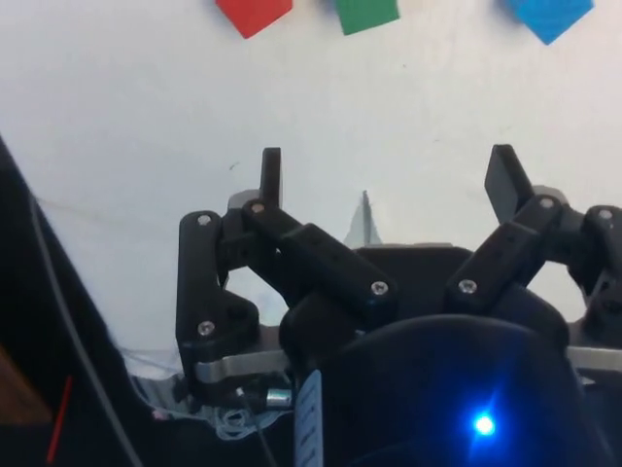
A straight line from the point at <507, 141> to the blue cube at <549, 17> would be 174 mm long.
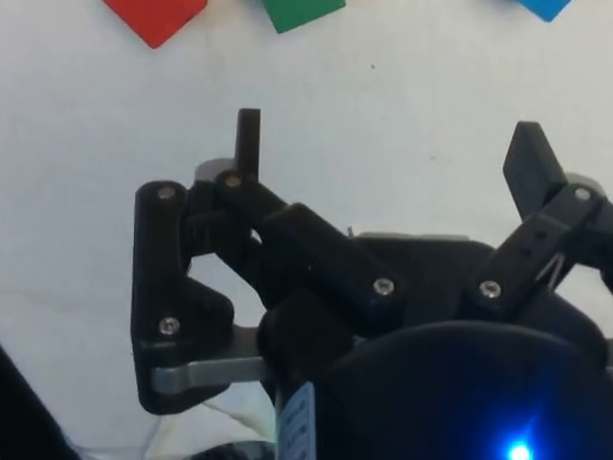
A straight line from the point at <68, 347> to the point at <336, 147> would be 370 mm long.
